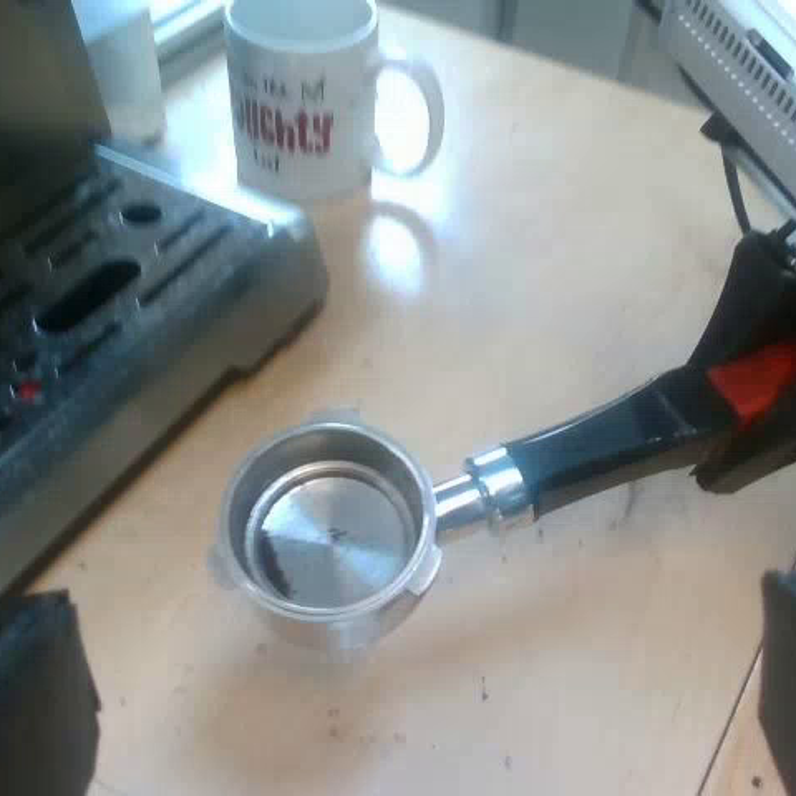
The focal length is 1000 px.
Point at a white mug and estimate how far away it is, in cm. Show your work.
Location: (300, 100)
Endpoints: (232, 100), (441, 100)
Size in the image = 441 - 232 = 209 px
Real size ≈ 11.3 cm
Distance from the camera = focal length · real size / size in the image = 1000 · 11.3 / 209 = 54.1 cm
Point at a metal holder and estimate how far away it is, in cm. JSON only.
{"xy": [504, 481], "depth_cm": 30.9}
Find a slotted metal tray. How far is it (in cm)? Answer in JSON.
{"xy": [98, 309], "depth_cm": 43.3}
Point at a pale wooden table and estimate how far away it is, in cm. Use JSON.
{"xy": [561, 299], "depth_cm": 52.9}
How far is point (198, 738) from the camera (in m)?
0.358
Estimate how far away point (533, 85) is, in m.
0.674
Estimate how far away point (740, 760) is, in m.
0.363
